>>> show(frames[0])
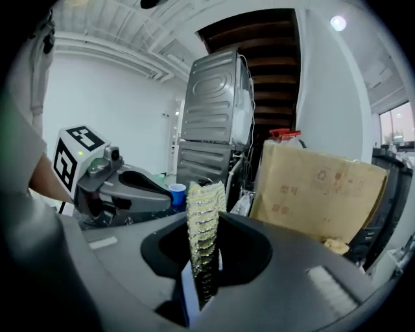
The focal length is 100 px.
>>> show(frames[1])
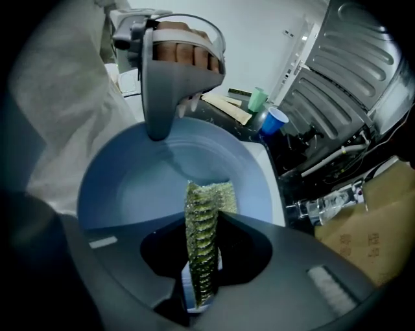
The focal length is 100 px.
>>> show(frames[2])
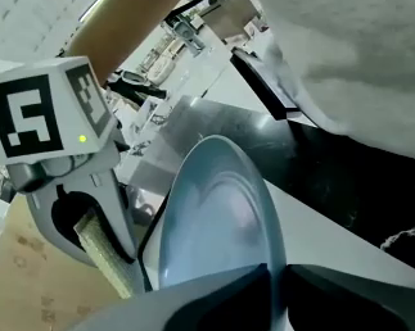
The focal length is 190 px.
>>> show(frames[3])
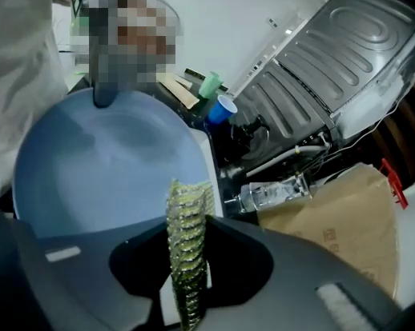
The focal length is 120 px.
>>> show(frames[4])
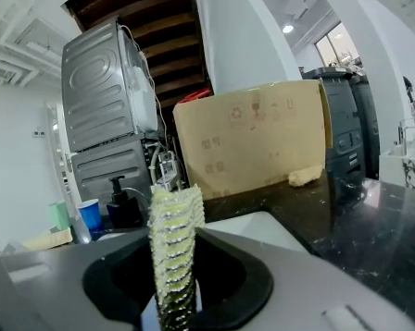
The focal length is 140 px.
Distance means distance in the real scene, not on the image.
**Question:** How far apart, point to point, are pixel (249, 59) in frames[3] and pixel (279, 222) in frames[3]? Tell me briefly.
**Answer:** Around 2369 mm, point to point.

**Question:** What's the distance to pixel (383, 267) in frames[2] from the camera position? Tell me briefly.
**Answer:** I'd estimate 102 mm.

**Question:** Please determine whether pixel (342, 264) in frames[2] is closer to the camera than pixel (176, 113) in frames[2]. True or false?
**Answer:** True

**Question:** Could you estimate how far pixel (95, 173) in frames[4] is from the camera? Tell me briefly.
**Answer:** Maybe 615 mm.

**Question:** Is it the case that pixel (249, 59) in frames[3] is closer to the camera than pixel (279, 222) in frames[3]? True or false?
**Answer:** False

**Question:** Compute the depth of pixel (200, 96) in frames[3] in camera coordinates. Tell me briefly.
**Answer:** Close to 416 mm.

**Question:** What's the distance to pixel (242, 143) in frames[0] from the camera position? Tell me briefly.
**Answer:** Somewhere near 693 mm.

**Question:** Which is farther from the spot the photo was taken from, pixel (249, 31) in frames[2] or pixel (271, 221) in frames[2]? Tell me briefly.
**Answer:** The more distant is pixel (249, 31) in frames[2].

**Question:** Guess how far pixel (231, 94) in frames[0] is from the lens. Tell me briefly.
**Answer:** The camera is 567 mm from pixel (231, 94) in frames[0].

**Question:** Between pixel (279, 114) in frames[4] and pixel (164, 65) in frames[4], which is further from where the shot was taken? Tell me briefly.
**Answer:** Pixel (164, 65) in frames[4] is the more distant one.

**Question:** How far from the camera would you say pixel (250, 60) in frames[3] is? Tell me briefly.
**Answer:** Roughly 1586 mm.

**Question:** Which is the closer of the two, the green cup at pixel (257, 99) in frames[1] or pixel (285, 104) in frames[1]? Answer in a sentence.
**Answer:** The green cup at pixel (257, 99) in frames[1] is nearer the lens.

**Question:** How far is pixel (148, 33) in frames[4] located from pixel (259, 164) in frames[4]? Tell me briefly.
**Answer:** Around 1708 mm.

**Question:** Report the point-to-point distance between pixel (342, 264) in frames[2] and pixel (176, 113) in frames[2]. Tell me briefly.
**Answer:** ~567 mm

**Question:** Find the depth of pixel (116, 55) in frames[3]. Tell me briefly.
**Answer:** Roughly 67 mm from the viewpoint.

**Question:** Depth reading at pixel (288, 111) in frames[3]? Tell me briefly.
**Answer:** Pixel (288, 111) in frames[3] sits about 463 mm away.

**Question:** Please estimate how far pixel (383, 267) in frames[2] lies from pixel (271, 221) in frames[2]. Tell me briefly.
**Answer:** It comes to 116 mm.

